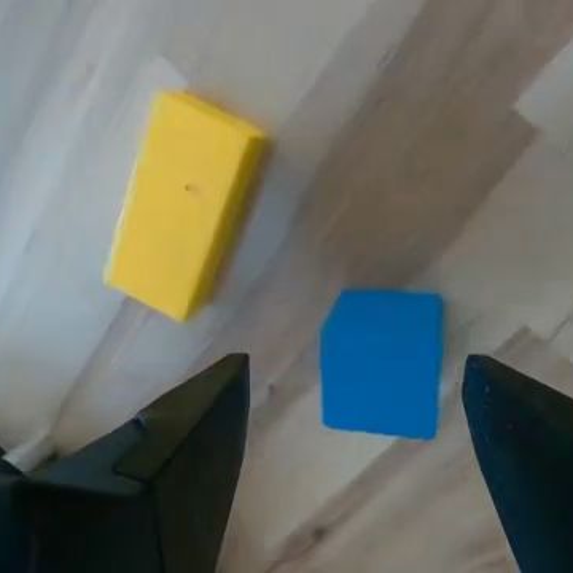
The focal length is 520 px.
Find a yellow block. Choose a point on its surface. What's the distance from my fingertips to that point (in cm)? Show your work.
Where the fingertips would meet: pixel (366, 381), depth ≈ 11.0 cm
Yellow block: pixel (204, 150), depth ≈ 13.8 cm
Ahead = object depth - fingertip depth = 13.8 - 11.0 = 2.8 cm
Right of the fingertips ≈ -4.1 cm
Down from the fingertips ≈ -5.7 cm
Total distance = sqrt(ahead^2 + right^2 + down^2) = sqrt(2.8^2 + (-4.1)^2 + (-5.7)^2) = 7.6 cm
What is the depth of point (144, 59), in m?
0.15
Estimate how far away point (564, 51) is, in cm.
12.4
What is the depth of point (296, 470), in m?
0.18
